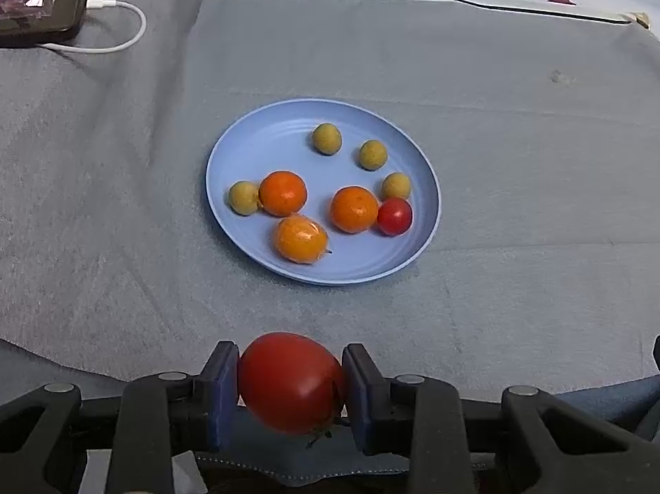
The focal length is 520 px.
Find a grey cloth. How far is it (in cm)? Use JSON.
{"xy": [27, 193], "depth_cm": 27.1}
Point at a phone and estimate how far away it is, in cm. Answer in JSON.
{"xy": [27, 10], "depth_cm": 31.2}
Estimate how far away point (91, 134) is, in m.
0.34
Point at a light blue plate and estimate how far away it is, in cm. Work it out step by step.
Location: (271, 139)
Edge pixels: (206, 192), (439, 192)
Size in the image = 439 - 206 = 233 px
Real size: about 19.9 cm
Depth = focal length * real size / size in the image = 520 * 19.9 / 233 = 44.4 cm
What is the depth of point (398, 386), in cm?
10.6
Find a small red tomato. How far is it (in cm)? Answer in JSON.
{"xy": [395, 214], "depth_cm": 41.6}
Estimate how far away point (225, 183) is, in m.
0.43
